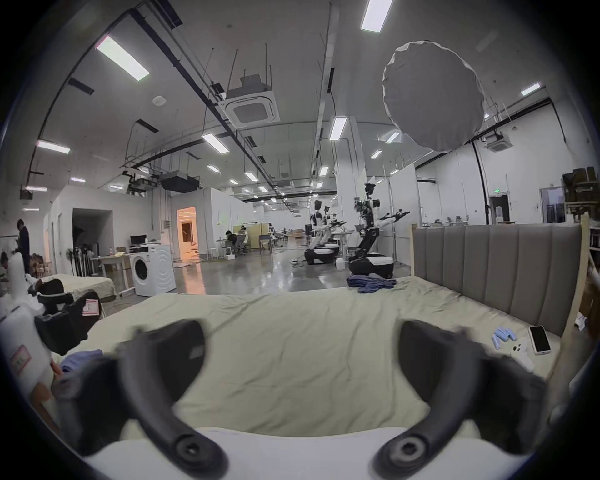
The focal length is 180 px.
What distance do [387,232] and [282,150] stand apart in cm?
657.6

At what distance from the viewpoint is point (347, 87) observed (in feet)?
13.594

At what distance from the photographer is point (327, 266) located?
161.90 inches

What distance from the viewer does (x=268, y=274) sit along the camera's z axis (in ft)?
12.438

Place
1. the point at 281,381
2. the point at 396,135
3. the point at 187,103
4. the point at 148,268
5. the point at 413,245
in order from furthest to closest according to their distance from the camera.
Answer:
the point at 396,135, the point at 187,103, the point at 148,268, the point at 413,245, the point at 281,381

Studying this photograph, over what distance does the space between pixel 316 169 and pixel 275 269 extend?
19.564ft

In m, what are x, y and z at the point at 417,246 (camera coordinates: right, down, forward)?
(0.814, 0.043, 1.053)

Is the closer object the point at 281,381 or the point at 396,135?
the point at 281,381

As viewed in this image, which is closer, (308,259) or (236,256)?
(308,259)

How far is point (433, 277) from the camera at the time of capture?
0.884 meters

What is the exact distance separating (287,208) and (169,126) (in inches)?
247.97

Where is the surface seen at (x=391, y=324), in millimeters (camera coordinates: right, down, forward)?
(354, 323, 579)

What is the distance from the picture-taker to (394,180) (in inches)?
120.18

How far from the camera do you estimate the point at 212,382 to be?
1.107 feet

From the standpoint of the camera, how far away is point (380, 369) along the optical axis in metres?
0.361

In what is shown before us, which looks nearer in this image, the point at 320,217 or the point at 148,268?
the point at 148,268

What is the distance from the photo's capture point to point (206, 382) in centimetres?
33.3

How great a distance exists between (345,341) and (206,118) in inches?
283.47

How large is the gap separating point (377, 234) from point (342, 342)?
2488mm

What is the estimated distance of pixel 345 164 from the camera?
20.838ft

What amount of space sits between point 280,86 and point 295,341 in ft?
20.384

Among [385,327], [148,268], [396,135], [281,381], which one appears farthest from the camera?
[396,135]

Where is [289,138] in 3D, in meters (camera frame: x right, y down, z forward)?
(-0.466, -4.621, 7.203)
